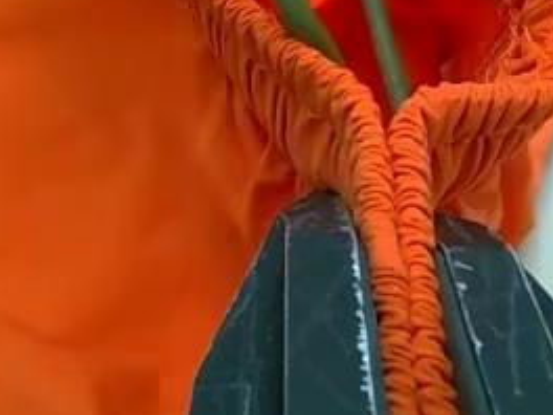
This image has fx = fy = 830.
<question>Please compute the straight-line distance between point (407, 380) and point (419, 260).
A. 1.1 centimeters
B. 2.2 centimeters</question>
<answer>A</answer>
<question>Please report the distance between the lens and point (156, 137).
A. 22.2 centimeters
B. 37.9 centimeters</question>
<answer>A</answer>
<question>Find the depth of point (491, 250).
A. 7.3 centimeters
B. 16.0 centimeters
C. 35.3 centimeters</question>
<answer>A</answer>
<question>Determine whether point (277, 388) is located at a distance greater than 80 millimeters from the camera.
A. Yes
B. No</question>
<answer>B</answer>
